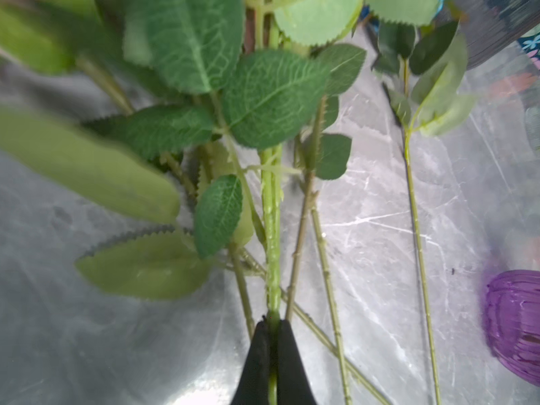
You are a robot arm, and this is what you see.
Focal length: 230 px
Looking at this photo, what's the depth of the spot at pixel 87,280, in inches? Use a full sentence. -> The camera is separated from the spot at pixel 87,280 by 4 inches.
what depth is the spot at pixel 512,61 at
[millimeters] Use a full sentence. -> The z-distance from the camera to the spot at pixel 512,61 is 394 millimeters.
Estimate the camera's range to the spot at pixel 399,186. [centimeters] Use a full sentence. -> The camera sees the spot at pixel 399,186 at a depth of 20 centimeters.
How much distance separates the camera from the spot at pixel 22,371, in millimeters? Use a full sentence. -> The distance from the camera to the spot at pixel 22,371 is 84 millimeters.
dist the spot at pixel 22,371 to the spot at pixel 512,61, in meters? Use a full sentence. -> The real-world distance between the spot at pixel 22,371 and the spot at pixel 512,61 is approximately 0.68 meters.
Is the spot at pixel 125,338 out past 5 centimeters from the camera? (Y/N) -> Y
